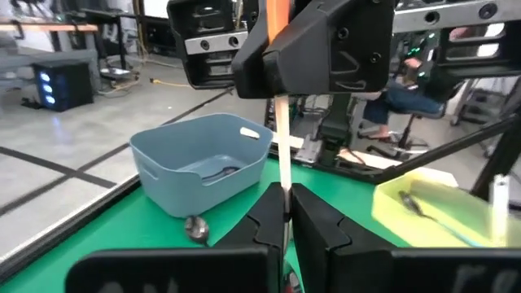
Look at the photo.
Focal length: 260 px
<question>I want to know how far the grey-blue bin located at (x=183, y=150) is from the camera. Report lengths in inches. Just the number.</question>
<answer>23.9</answer>
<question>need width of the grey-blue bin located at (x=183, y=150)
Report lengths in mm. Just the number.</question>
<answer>274</answer>
